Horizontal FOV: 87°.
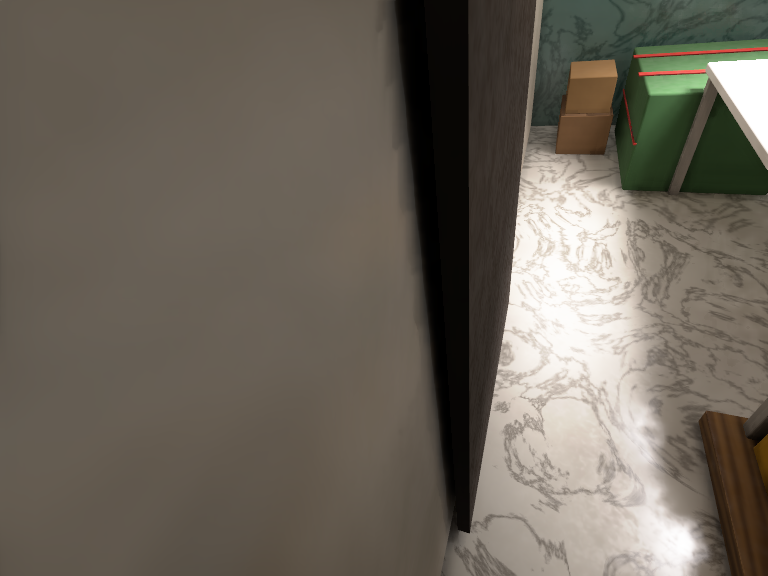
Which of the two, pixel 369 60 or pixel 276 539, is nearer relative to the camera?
pixel 276 539

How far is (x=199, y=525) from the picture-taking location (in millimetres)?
218

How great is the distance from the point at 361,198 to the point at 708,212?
2.87 m

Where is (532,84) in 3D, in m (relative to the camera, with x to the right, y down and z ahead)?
(1.107, -1.517, 3.027)

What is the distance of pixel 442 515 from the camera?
117.2 cm

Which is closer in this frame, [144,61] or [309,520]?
[144,61]

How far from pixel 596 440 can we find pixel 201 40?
177.6 centimetres

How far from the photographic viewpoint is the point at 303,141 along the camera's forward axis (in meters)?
0.27

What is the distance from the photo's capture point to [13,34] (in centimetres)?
11.9

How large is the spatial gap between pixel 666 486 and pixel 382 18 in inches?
67.05

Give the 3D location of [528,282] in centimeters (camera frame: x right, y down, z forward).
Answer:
(79.0, -3.0, 221.9)

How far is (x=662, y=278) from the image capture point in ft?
6.89

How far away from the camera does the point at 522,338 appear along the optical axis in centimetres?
195.0

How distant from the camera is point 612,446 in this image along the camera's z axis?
152.6 centimetres

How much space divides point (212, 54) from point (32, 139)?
9.2cm

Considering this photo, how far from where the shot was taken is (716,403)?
1589 mm

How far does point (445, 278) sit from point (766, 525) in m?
1.43

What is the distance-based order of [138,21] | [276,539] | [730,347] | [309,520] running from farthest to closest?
1. [730,347]
2. [309,520]
3. [276,539]
4. [138,21]

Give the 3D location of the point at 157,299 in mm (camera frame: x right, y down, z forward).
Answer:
(-98, 5, 176)

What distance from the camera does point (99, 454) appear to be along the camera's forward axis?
160 millimetres

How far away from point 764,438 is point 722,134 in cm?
183.4

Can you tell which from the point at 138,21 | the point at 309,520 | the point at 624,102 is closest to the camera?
the point at 138,21

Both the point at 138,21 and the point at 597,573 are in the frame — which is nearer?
the point at 138,21
